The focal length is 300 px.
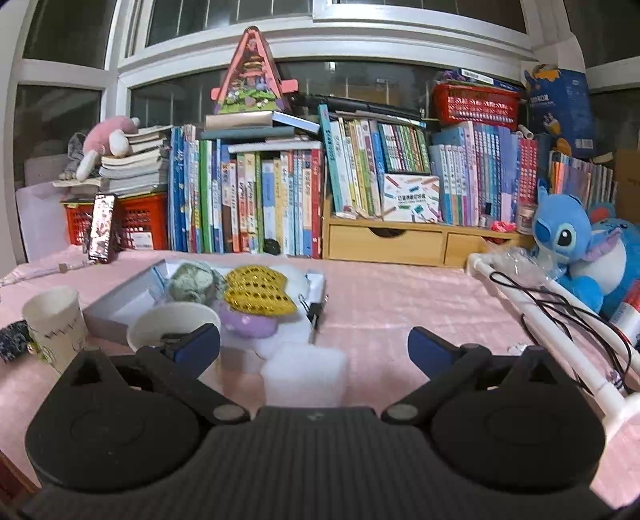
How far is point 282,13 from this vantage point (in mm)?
703

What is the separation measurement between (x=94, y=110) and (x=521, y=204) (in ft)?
4.111

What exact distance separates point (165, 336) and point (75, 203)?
65.8cm

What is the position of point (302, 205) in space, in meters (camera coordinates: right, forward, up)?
(-0.031, 0.631, 0.107)

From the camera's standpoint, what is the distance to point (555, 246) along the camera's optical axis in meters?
0.404

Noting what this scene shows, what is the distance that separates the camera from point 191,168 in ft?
1.955

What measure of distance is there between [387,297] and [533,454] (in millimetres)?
425

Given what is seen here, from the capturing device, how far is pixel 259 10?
0.707 metres

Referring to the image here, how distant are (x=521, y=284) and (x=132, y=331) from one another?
51.6 centimetres

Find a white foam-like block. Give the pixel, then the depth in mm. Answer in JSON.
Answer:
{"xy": [304, 374], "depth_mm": 212}

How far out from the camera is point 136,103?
31.28 inches

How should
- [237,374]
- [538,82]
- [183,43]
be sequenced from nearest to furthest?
[237,374]
[538,82]
[183,43]

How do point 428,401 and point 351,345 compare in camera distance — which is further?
point 351,345

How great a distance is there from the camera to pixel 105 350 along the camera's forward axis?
280mm

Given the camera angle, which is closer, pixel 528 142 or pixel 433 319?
pixel 433 319

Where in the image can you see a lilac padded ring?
(248, 322)

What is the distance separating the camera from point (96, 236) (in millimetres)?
560

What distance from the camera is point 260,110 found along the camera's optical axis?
62.5 centimetres

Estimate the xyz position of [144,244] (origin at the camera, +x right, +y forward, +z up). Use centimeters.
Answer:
(-41.1, 62.8, 2.6)
